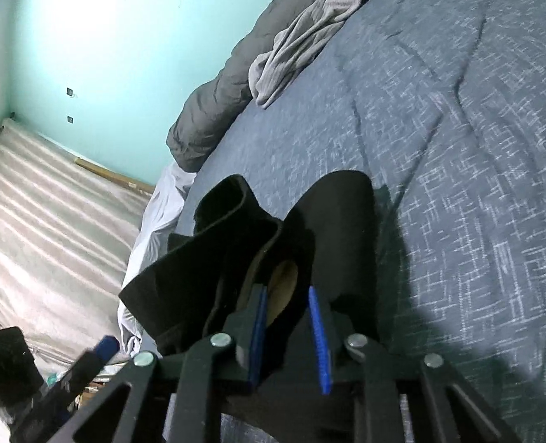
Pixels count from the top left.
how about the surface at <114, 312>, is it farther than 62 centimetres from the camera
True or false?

true

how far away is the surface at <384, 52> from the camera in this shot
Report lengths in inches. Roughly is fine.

about 11 inches

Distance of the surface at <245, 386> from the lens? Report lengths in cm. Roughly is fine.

about 6 centimetres

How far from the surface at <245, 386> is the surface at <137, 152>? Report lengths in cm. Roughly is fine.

about 197 centimetres

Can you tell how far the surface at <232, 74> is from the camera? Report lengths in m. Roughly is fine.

about 0.88 metres

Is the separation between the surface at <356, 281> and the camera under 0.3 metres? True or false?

true

